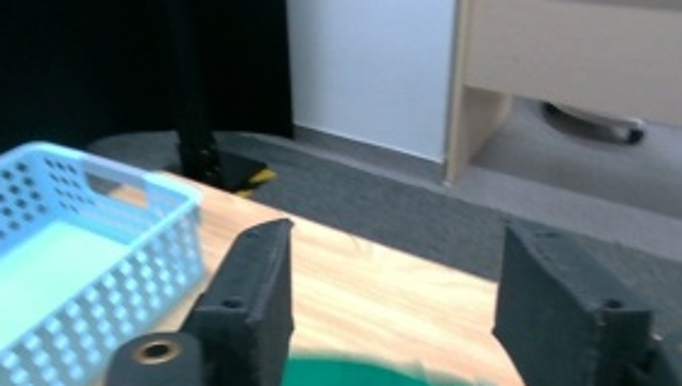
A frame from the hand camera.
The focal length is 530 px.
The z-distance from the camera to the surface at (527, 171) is 1.61 m.
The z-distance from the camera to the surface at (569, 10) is 1.21 m.
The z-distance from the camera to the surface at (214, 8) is 1.52 m.
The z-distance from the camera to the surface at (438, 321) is 0.40 m.
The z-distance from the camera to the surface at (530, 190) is 1.52 m.
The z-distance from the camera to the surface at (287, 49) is 1.64 m.
